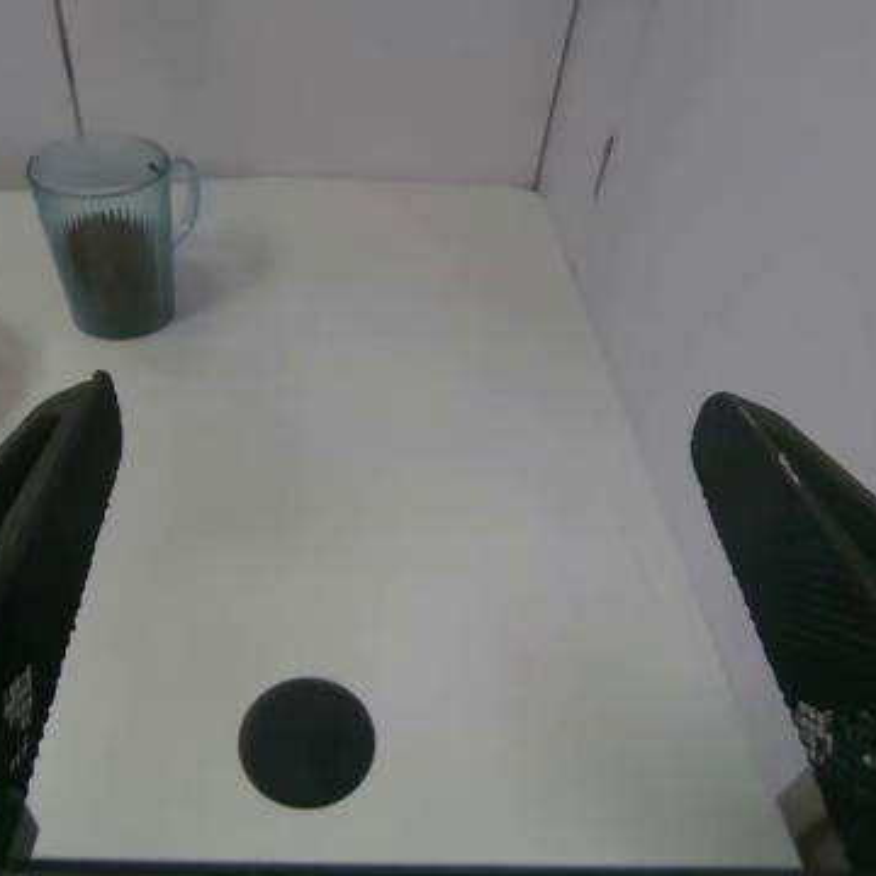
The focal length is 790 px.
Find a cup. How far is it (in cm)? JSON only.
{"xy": [96, 203], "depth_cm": 45.7}
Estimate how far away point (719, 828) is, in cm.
32.9
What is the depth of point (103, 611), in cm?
38.5
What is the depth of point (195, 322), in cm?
54.9
